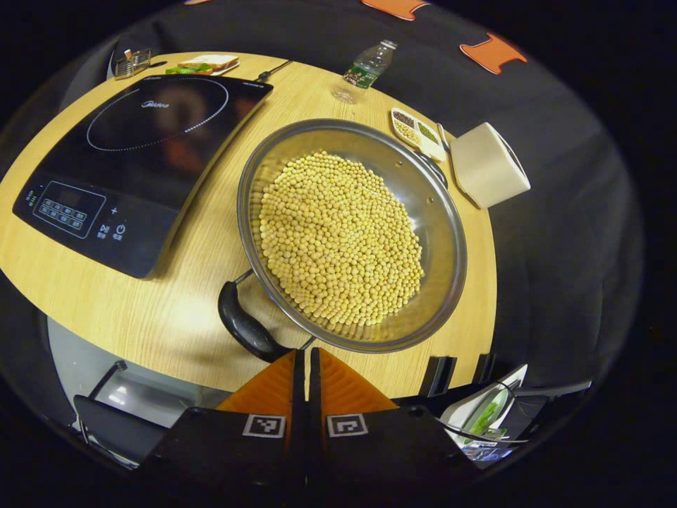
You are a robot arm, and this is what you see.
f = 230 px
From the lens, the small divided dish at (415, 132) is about 0.46 m away.
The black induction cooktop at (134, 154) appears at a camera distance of 0.14 m.
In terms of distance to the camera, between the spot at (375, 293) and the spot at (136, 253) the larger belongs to the spot at (375, 293).
